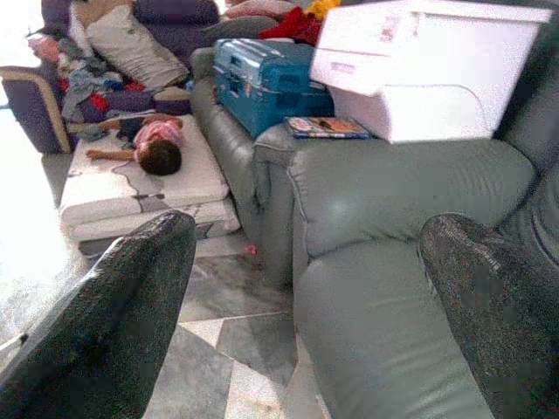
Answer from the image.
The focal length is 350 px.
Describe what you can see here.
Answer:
Between two dark gripper fingers is a grey leather sofa with a teal case and a white bin on it, while a child lies on a mattress near a purple sofa piled with clothes and pillows.
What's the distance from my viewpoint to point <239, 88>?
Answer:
About 43.0 inches from the camera.
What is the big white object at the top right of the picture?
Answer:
A white plastic storage bin
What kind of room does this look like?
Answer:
A cluttered living room
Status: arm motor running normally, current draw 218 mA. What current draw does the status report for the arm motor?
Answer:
218 mA
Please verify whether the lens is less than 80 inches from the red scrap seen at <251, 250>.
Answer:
yep
